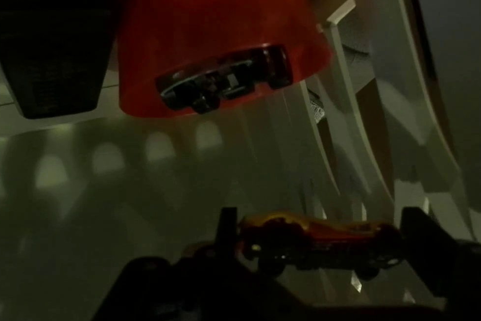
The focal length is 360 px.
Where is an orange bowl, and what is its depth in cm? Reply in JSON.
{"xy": [213, 24], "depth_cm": 14.9}
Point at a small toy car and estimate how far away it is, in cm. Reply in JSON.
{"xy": [320, 245], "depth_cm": 14.4}
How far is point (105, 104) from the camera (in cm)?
27.8
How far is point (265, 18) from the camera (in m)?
0.155
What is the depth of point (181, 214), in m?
0.315
